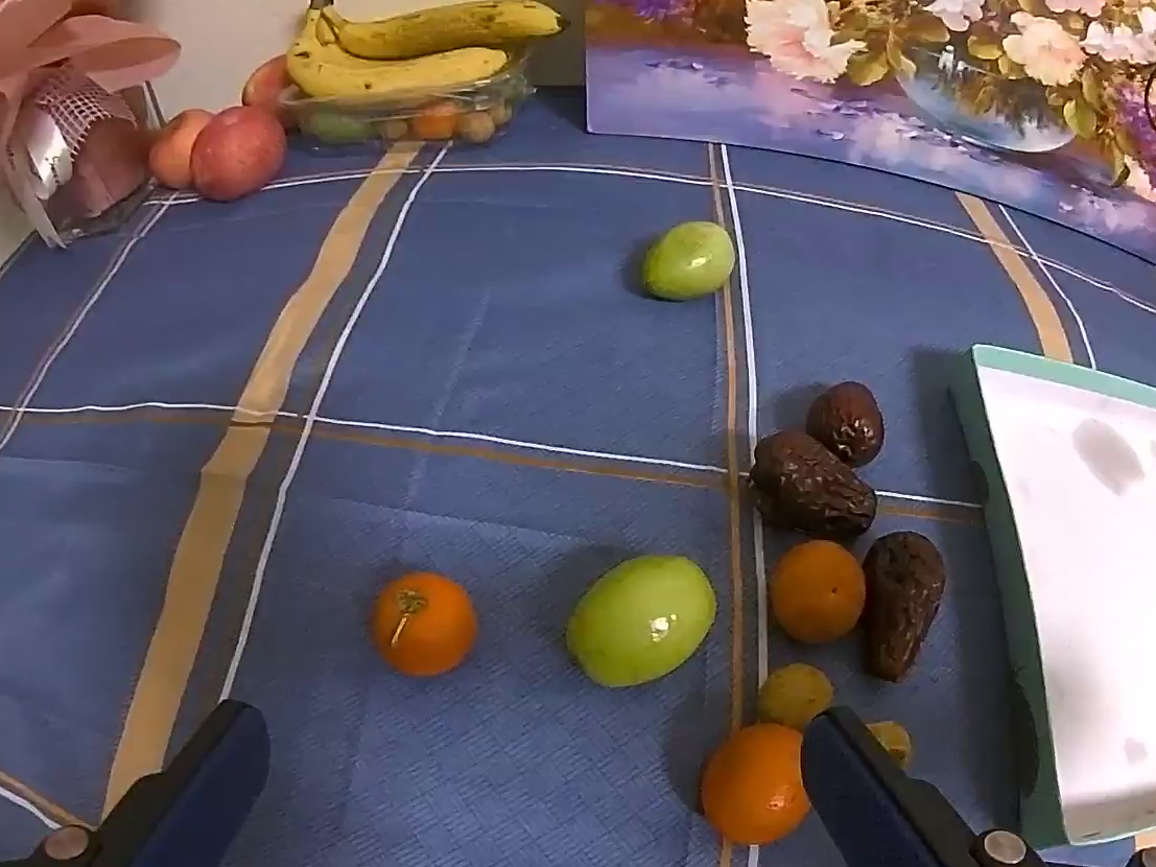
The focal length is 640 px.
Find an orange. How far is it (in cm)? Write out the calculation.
Position in the image: (423, 624)
Edge pixels: (371, 623), (476, 623)
Apparent span = 476 − 371 = 105 px
Physical span ≈ 3.6 cm
Depth = focal length × physical span ÷ apparent span = 640 × 3.6 ÷ 105 = 21.9 cm
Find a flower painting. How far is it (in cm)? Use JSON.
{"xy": [875, 25], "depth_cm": 29.6}
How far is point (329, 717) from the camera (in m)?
0.218
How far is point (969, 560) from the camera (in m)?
0.228
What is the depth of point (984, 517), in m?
0.237
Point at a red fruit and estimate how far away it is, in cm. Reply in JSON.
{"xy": [237, 157], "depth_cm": 37.6}
